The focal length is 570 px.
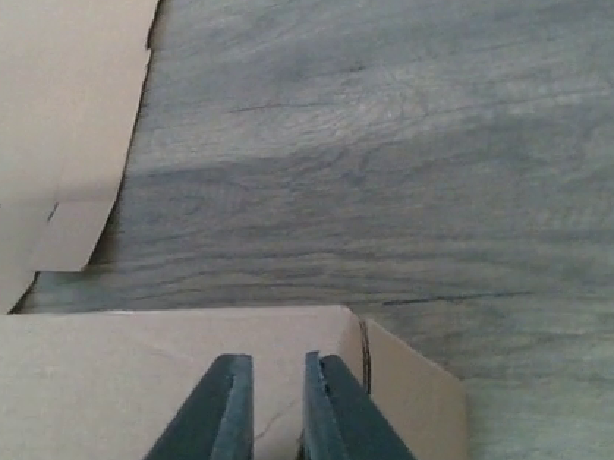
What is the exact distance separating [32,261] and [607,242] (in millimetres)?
366

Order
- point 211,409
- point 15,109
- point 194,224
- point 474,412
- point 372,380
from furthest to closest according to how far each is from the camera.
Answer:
point 15,109
point 194,224
point 474,412
point 372,380
point 211,409

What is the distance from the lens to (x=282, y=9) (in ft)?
1.364

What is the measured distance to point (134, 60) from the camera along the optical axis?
0.447 metres

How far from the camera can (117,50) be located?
459 millimetres

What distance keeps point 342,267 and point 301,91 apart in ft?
0.421

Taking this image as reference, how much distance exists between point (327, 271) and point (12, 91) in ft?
1.164

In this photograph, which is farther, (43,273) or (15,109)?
(15,109)

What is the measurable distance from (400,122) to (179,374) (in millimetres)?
259

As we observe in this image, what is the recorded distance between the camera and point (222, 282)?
357mm

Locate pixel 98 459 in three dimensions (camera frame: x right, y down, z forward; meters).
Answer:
(-0.042, 0.046, 0.115)

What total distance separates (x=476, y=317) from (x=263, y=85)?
211 millimetres

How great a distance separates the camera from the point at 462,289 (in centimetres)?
30.6

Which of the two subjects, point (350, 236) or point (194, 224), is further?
point (194, 224)

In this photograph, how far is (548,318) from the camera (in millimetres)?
287

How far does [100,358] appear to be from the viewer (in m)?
0.138

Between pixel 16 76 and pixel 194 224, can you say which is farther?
pixel 16 76

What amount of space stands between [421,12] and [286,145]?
4.93 inches

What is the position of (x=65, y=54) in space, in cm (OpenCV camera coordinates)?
(-21.5, -15.5, 48.3)

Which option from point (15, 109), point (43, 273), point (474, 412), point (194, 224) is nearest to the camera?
point (474, 412)

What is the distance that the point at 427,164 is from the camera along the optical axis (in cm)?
33.5

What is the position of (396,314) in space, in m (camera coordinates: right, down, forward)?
(0.047, 0.044, 0.313)

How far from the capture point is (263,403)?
0.365 ft
